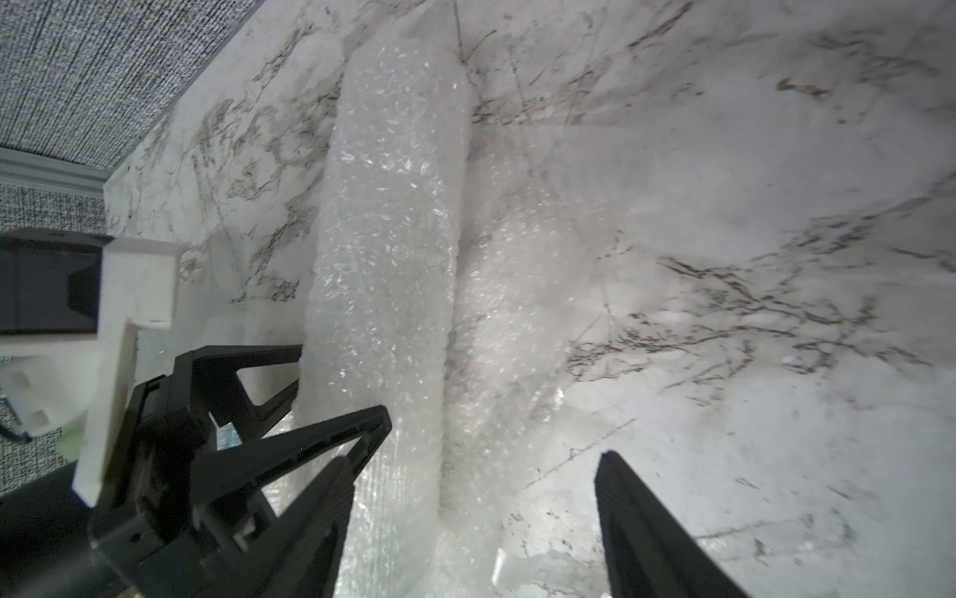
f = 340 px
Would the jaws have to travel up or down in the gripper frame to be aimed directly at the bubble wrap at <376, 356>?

down

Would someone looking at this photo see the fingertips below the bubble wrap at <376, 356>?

yes

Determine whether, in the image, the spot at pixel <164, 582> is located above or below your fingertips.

below

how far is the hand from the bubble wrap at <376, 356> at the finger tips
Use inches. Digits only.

4.0

